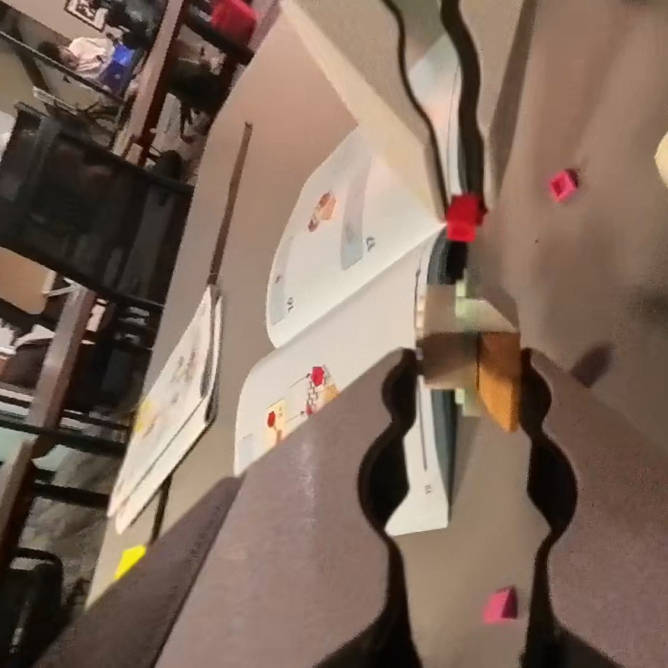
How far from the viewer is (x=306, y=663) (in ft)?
0.214

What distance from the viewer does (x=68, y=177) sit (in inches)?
84.75

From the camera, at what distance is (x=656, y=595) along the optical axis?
0.212ft

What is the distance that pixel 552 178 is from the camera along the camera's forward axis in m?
0.205

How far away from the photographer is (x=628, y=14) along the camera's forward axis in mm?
201

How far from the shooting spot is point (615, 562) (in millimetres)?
70

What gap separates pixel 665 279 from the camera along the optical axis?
0.147 m
